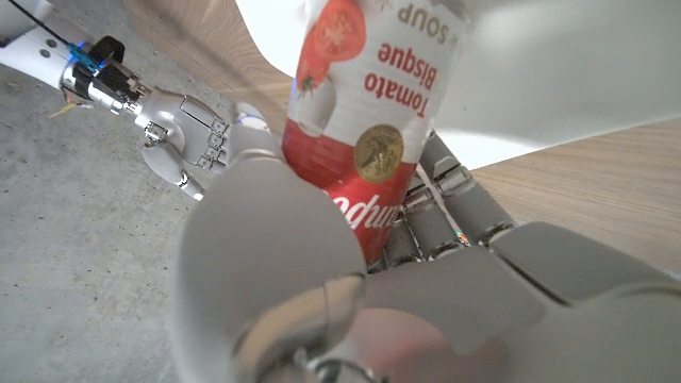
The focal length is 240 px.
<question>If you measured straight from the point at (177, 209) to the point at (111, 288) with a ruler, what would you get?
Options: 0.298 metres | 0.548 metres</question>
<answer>0.298 metres</answer>
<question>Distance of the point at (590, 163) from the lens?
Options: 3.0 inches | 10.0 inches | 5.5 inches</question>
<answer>5.5 inches</answer>
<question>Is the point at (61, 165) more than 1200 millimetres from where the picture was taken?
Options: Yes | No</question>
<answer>No</answer>
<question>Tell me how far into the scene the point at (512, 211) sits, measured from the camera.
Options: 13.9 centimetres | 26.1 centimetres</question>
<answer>26.1 centimetres</answer>
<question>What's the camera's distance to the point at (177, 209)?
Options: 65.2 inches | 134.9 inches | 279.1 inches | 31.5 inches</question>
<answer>31.5 inches</answer>
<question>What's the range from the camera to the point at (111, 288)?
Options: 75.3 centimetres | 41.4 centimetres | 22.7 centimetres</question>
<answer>75.3 centimetres</answer>
